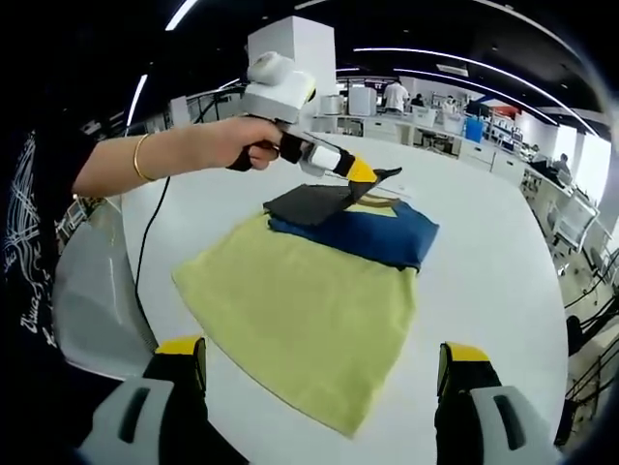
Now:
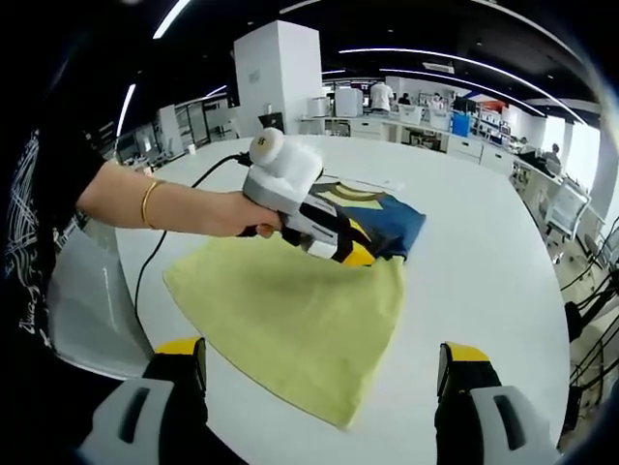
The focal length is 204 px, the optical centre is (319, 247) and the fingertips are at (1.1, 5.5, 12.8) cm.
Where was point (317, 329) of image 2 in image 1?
[329, 338]
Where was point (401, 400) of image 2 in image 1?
[406, 410]
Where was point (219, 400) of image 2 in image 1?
[228, 405]
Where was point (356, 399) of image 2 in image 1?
[364, 409]
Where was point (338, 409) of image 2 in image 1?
[346, 417]
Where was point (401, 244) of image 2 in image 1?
[415, 255]
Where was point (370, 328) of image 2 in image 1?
[381, 340]
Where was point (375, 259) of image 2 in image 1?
[388, 269]
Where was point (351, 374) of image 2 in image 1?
[360, 385]
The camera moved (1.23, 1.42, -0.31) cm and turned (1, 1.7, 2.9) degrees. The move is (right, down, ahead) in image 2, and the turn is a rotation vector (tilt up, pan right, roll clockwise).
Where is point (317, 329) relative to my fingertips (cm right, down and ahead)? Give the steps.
In image 1: (329, 338)
Lens distortion: too large to triangulate
Depth ≈ 21.5 cm
Right of the camera ≈ -0.2 cm
Down from the camera ≈ 9.2 cm
Offset = (right, down, depth) - fingertips = (-0.2, 9.2, 21.5) - (1.1, 5.5, 12.8) = (-1.3, 3.7, 8.7) cm
Between the fingers? no
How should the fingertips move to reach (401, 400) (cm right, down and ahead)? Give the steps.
In image 1: (406, 410)
Lens distortion: too large to triangulate
Depth ≈ 14.3 cm
Right of the camera ≈ 7.9 cm
Down from the camera ≈ 14.7 cm
Offset = (right, down, depth) - fingertips = (7.9, 14.7, 14.3) - (1.1, 5.5, 12.8) = (6.8, 9.2, 1.5) cm
Between the fingers? no
